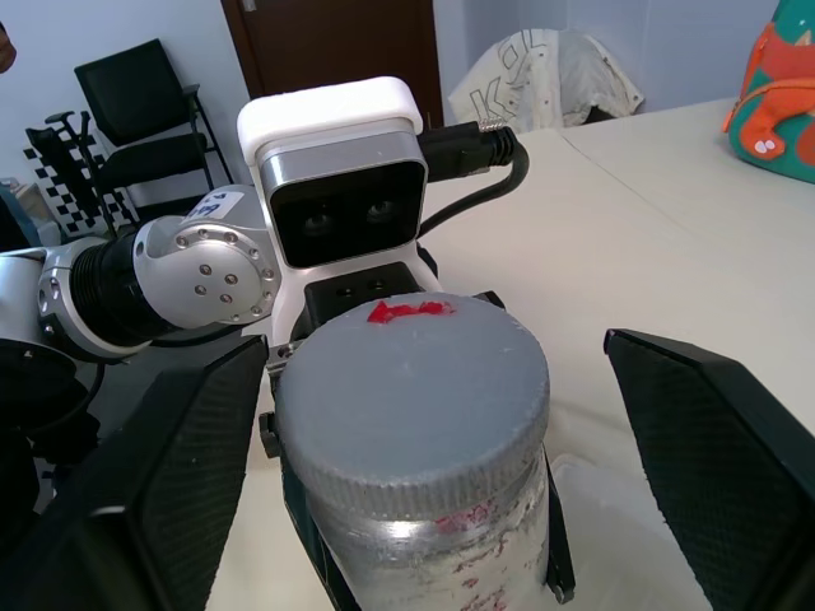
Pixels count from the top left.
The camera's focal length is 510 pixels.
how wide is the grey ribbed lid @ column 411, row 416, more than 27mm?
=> Yes
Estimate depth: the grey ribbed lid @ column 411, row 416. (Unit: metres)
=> ~0.082m
